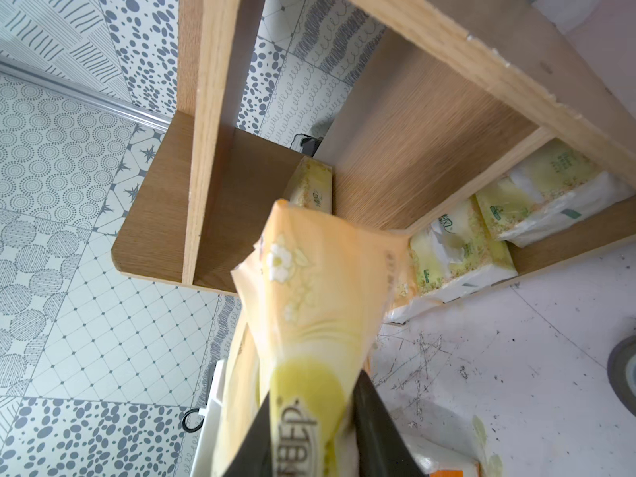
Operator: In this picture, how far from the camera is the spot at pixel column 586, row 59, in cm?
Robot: 27 centimetres
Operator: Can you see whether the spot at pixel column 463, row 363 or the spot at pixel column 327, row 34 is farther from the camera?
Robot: the spot at pixel column 327, row 34
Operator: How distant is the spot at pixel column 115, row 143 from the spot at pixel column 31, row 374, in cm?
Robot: 55 centimetres
